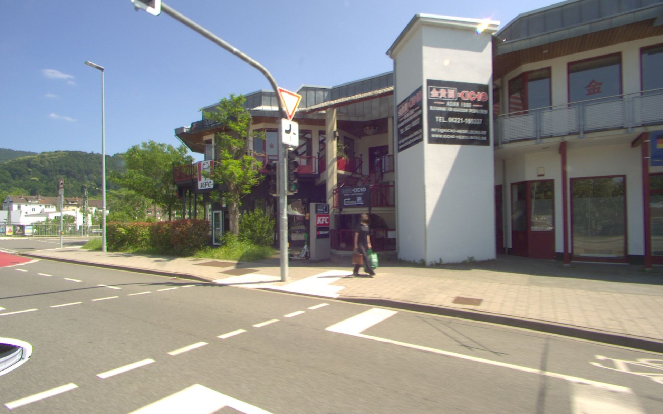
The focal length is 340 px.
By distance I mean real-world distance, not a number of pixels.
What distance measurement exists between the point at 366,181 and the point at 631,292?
1153cm

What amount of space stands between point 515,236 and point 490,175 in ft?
11.3

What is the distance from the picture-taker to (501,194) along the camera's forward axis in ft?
46.5

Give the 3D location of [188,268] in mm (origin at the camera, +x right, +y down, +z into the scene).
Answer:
(-4639, 1711, 10960)

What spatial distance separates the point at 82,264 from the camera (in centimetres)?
1326

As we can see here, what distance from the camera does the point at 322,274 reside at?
9590 millimetres

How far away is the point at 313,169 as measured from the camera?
2049 centimetres

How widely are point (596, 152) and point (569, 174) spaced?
101 cm

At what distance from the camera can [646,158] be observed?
32.0ft

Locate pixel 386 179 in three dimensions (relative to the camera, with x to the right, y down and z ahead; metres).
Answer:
(3.03, -1.82, 18.87)

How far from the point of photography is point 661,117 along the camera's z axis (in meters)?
9.48

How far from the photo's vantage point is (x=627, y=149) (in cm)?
1115

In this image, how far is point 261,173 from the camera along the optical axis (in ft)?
59.4

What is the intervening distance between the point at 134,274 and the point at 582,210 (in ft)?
49.4

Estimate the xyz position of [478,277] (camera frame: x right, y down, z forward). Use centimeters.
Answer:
(387, 162, 896)

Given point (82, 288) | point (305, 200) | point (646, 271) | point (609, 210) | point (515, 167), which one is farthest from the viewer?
point (305, 200)

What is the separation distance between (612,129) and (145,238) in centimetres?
1961

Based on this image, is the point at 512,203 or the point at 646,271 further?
the point at 512,203

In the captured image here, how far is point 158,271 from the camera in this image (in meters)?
10.7

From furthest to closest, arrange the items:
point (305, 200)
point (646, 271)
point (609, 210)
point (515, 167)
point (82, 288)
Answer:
point (305, 200)
point (515, 167)
point (609, 210)
point (646, 271)
point (82, 288)

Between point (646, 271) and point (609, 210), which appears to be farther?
point (609, 210)

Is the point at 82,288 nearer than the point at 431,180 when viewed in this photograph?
Yes

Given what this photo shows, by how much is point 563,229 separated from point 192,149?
2480 centimetres
